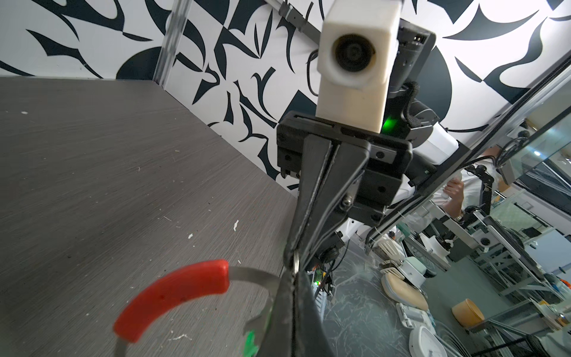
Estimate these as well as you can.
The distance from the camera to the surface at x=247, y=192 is 62 cm.
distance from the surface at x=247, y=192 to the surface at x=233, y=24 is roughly 53 cm
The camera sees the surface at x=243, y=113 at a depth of 77 cm.
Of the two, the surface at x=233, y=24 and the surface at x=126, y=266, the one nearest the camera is the surface at x=126, y=266.
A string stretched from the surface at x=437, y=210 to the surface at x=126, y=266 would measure 84 cm.
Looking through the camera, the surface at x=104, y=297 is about 28 cm away.
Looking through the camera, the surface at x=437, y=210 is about 68 cm away.
